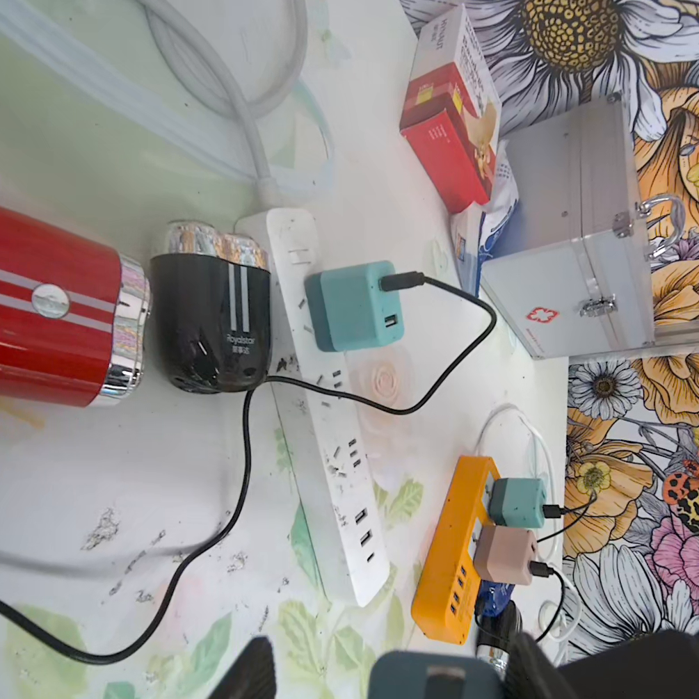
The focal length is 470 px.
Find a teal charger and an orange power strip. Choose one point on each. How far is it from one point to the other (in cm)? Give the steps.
Teal charger: pixel (349, 306), depth ≈ 24.3 cm
Orange power strip: pixel (447, 551), depth ≈ 40.5 cm
Offset across the image ≈ 18.2 cm
Depth offset = 40.5 - 24.3 = 16.2 cm
Total distance = sqrt(offset across the image^2 + depth offset^2) = sqrt(18.2^2 + 16.2^2) = 24.4 cm
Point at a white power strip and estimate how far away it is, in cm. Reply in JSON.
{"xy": [327, 428], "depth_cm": 27.0}
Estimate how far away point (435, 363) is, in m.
0.442
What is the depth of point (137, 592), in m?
0.199
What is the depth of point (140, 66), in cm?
21.4
